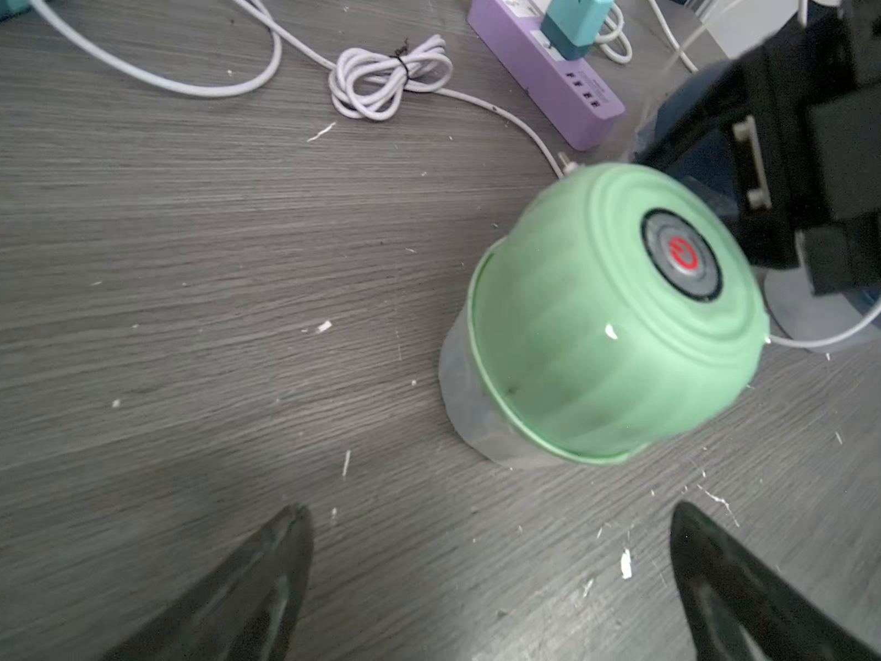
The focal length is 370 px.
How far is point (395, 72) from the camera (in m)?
0.239
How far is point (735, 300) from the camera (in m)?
0.104
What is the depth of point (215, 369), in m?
0.143
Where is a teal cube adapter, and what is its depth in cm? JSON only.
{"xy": [573, 21], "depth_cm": 28.4}
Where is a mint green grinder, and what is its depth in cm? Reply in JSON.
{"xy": [606, 338], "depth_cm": 9.0}
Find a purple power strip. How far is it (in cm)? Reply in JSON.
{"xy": [569, 92], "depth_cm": 28.7}
